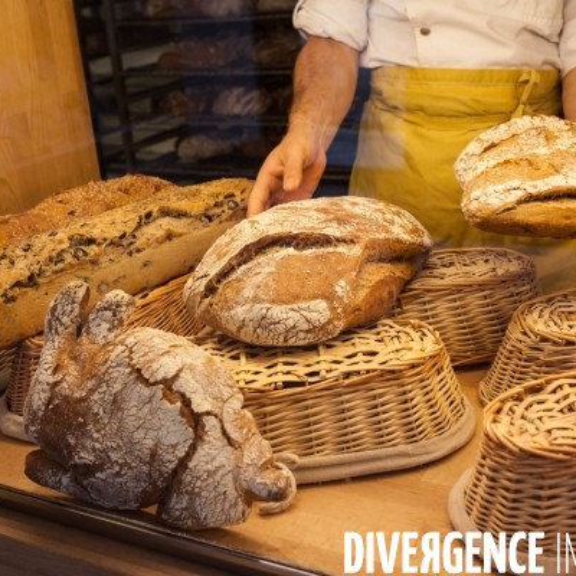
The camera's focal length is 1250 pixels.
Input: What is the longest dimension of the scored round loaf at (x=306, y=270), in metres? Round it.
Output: approx. 0.31 m
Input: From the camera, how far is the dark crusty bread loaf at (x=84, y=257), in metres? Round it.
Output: approx. 1.69 m
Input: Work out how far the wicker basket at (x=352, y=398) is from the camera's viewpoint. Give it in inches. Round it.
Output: approx. 56 in
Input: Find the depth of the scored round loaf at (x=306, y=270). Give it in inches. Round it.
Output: approx. 58 in
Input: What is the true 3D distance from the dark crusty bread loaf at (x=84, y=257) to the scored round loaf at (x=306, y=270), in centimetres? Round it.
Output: approx. 37 cm
